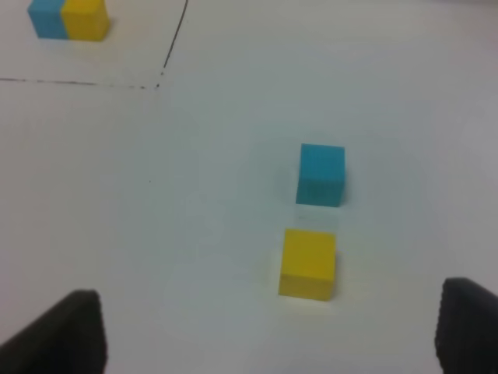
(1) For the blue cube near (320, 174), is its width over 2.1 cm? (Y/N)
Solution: Y.
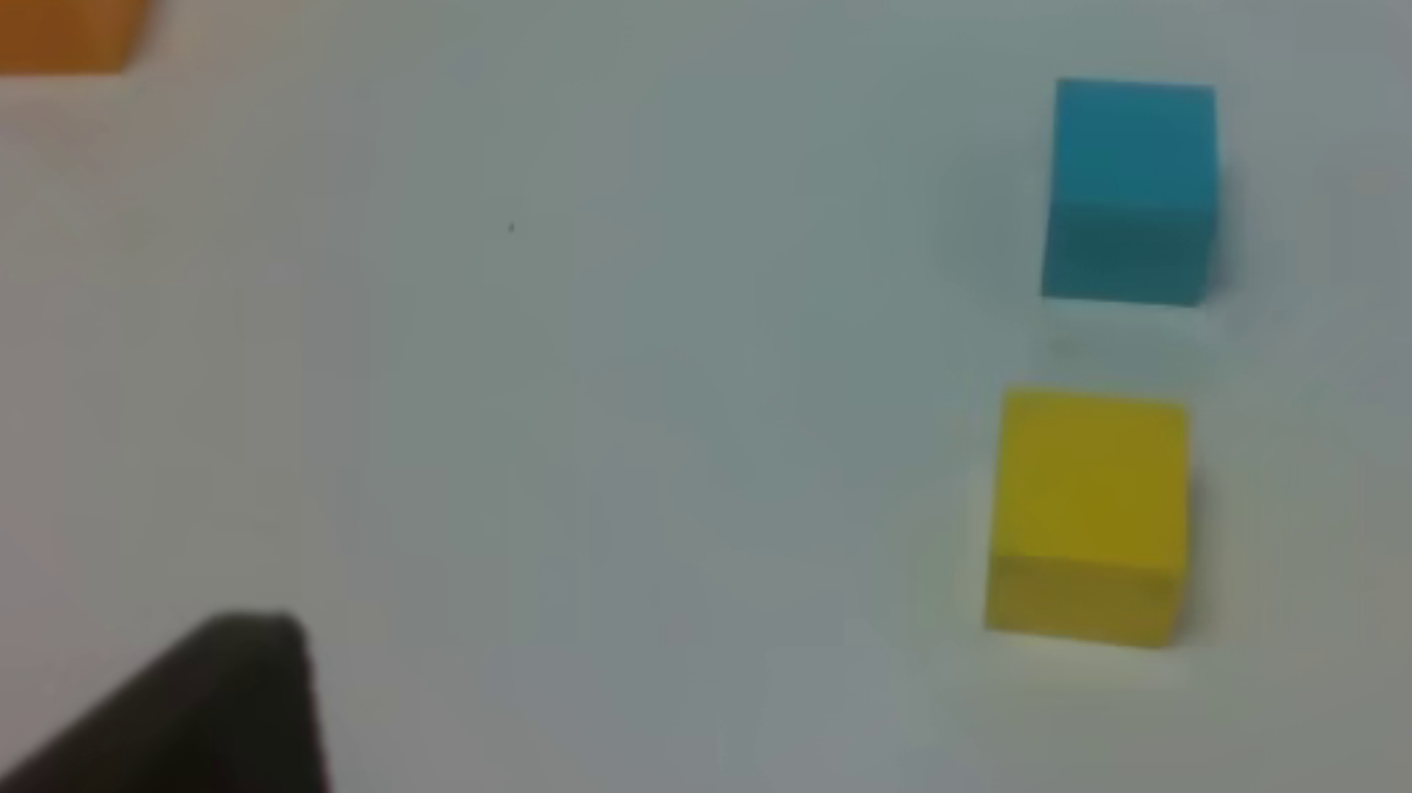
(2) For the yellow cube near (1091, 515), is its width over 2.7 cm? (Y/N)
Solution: Y.
